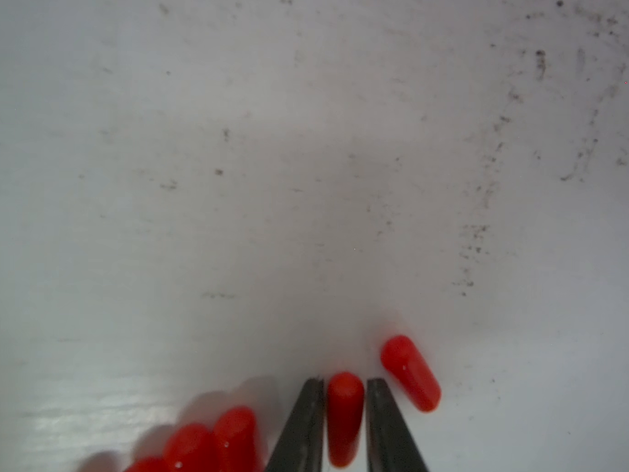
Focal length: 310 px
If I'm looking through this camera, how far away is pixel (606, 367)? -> 12.4 cm
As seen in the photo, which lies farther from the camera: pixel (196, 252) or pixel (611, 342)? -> Pixel (611, 342)
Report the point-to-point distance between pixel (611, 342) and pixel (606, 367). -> 1.0 cm
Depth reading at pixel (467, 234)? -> 10.0 cm
